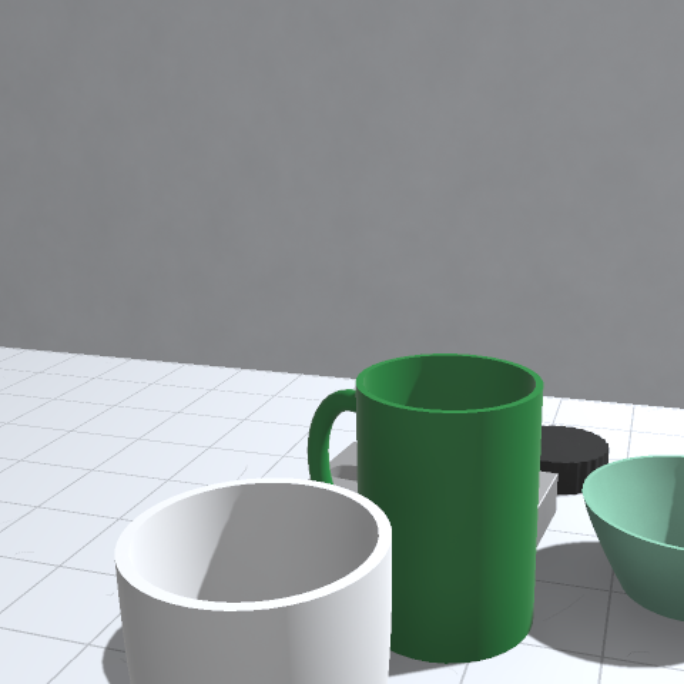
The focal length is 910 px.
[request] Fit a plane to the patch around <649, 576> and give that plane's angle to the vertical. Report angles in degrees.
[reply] approximately 25 degrees
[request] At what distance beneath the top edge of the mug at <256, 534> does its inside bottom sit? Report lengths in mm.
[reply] approximately 79 millimeters
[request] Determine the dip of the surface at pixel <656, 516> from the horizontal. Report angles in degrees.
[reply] approximately 64 degrees
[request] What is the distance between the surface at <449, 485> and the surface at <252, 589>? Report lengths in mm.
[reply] approximately 83 millimeters
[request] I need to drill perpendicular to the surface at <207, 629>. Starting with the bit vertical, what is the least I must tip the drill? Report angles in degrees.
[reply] approximately 90 degrees
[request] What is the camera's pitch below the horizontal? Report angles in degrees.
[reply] approximately 16 degrees
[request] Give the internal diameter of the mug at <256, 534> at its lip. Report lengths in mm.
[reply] approximately 79 millimeters
